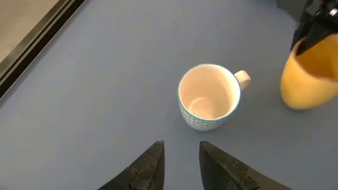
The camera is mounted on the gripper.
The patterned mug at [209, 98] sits 27cm from the gripper's fingertips.
